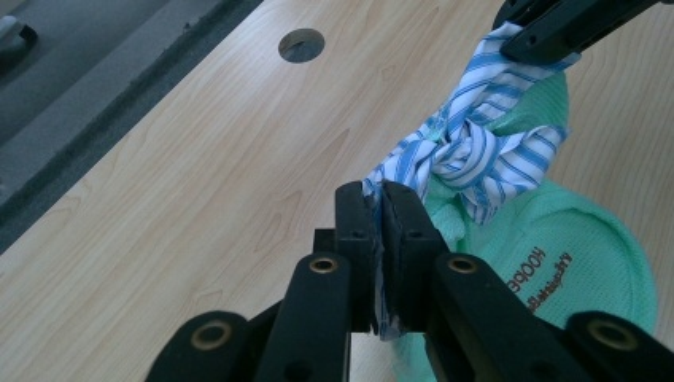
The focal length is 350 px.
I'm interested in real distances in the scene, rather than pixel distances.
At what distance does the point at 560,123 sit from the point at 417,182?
78 mm

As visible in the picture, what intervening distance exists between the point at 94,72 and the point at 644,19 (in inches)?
54.09

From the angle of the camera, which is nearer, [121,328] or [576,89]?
[121,328]

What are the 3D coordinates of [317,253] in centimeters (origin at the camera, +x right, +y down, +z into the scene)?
(-0.4, 1.4, 7.6)

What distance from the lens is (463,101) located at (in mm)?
110

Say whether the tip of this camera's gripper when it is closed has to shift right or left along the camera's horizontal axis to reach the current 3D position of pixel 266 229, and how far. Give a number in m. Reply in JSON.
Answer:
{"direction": "left", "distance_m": 0.066}

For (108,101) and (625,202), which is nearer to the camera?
(625,202)

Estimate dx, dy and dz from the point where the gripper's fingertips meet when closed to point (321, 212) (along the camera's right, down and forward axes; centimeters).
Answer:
(-2.2, 1.1, 16.5)

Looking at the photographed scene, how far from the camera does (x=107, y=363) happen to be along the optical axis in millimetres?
249

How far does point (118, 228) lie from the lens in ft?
0.965

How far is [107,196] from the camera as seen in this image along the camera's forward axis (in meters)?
0.308

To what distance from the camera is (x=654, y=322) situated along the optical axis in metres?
0.215

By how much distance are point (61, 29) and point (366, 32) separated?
4.681ft

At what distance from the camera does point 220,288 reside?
0.262 meters

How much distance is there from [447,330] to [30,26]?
176.6cm

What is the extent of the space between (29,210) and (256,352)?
1.211 m

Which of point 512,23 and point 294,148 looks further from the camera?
point 294,148

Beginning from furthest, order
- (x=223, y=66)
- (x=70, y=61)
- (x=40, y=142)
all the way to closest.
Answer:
(x=70, y=61)
(x=40, y=142)
(x=223, y=66)

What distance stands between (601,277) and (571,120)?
0.135m

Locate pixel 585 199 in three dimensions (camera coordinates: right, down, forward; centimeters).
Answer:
(17.1, 0.6, 23.3)

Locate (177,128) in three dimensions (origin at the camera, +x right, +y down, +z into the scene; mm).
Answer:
(-153, -60, 331)

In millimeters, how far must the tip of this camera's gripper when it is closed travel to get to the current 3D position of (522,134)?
62

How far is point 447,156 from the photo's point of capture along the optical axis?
0.107 meters

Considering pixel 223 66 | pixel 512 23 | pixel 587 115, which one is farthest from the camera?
pixel 223 66

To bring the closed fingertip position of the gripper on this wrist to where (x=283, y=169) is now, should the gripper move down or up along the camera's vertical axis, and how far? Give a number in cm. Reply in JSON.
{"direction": "up", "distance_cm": 2.5}

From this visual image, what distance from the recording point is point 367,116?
310 millimetres

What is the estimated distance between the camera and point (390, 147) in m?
0.295
